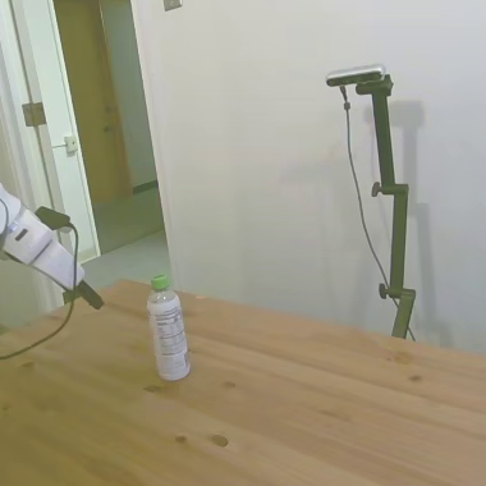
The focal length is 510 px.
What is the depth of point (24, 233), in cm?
74.5
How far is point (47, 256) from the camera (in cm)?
74.3
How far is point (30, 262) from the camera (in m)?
0.73
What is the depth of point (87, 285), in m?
0.84
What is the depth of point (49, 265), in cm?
74.3
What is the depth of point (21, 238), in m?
0.74
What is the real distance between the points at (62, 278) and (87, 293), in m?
0.10
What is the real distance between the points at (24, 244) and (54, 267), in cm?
5.4
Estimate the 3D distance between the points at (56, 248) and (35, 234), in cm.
3.7
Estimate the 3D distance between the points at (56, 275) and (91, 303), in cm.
12.8
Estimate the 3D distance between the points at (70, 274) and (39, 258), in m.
0.05
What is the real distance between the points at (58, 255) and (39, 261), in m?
0.03
